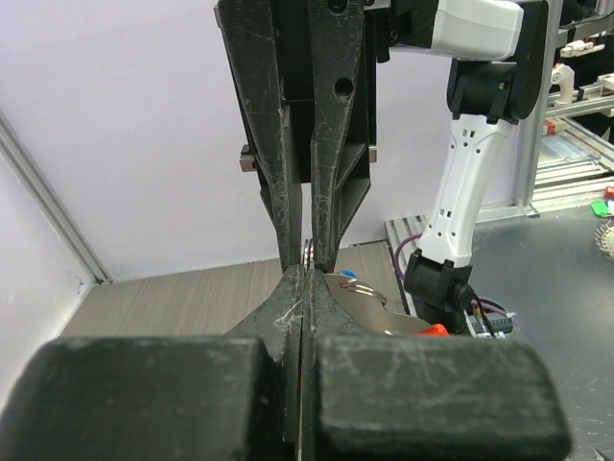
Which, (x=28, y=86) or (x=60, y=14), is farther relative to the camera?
(x=28, y=86)

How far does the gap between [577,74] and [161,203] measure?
4.739 ft

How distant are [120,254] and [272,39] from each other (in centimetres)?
88.9

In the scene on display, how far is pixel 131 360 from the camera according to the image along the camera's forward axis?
0.03m

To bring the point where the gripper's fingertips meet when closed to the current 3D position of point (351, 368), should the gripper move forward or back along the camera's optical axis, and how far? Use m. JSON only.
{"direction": "back", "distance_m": 0.116}

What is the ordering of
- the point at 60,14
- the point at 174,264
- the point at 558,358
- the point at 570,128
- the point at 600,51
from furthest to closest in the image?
the point at 600,51 → the point at 570,128 → the point at 174,264 → the point at 60,14 → the point at 558,358

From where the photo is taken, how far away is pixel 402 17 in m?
0.26

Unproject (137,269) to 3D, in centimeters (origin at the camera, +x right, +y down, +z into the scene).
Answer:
(-42.5, 9.3, 93.8)

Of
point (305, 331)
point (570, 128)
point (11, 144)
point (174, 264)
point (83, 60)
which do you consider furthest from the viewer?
point (570, 128)

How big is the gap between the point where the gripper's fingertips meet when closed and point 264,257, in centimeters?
75.2

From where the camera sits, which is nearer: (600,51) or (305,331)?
(305,331)

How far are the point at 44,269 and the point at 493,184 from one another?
0.98m

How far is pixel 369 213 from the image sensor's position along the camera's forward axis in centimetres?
85.0

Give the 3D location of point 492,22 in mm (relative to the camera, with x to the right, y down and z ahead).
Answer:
(180, -204, 361)

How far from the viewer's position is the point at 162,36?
25.20 inches

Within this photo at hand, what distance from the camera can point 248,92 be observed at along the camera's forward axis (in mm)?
160

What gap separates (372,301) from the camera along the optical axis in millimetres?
157

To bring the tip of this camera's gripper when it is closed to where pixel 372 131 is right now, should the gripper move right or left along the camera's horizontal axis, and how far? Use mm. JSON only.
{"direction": "right", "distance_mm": 37}

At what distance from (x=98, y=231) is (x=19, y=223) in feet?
0.50

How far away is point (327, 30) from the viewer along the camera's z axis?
5.96 inches

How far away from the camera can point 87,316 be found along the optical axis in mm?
809

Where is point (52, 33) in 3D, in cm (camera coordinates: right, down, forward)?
(-43.9, -34.3, 64.0)

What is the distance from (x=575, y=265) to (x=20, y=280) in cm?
103.8

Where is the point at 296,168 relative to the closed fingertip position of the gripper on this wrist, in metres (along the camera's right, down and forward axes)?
(-0.002, -0.045, 0.018)

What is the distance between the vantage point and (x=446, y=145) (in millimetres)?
756

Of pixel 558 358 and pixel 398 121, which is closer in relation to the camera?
pixel 558 358

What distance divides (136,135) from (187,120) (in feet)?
0.37
